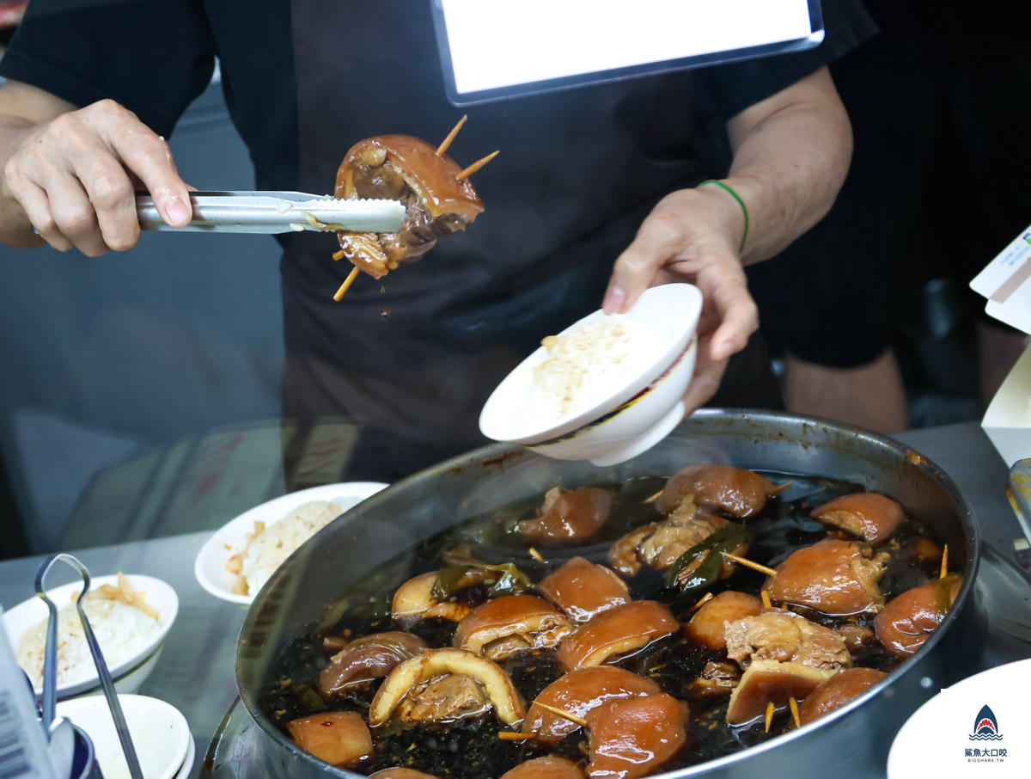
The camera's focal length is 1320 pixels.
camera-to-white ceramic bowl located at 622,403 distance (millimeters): 624
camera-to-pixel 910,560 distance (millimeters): 676
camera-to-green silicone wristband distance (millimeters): 804
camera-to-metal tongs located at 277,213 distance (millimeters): 585
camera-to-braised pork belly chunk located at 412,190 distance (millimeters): 673
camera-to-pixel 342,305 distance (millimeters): 901
